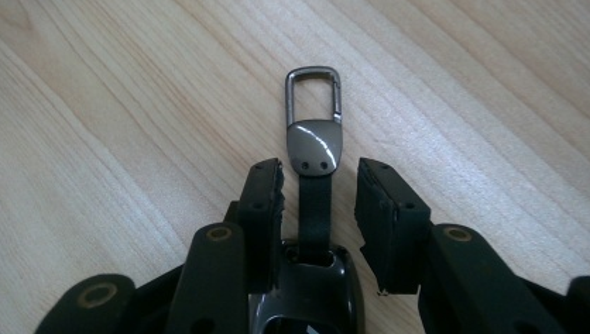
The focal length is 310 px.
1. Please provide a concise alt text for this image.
A black gripper is positioned around a dark strap with a metal carabiner-style clip on a light wood-grain surface.
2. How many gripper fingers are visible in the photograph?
Two gripper fingers are visible.
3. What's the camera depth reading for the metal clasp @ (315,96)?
Looks like 12.2 centimeters.
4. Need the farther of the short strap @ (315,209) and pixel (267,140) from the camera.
It's pixel (267,140).
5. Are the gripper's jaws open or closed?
Open.
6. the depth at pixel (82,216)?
13.0 centimeters, roughly.
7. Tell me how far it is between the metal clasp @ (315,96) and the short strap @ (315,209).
About 5.1 centimeters apart.
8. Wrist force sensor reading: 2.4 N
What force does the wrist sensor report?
2.4 N.
